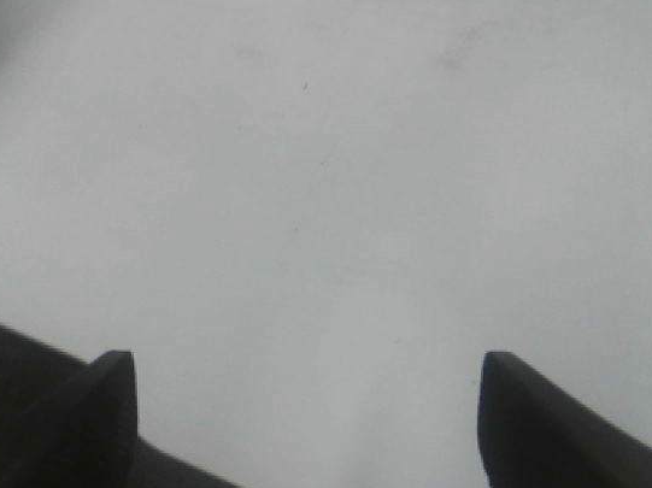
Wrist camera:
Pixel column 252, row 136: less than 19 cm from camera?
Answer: no
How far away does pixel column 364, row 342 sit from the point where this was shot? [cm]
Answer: Maybe 33.6 cm.
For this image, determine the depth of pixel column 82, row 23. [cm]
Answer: Estimated at 39.8 cm.
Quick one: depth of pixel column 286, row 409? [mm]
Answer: Looks like 321 mm.
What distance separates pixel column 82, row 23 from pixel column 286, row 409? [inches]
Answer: roughly 11.2 in
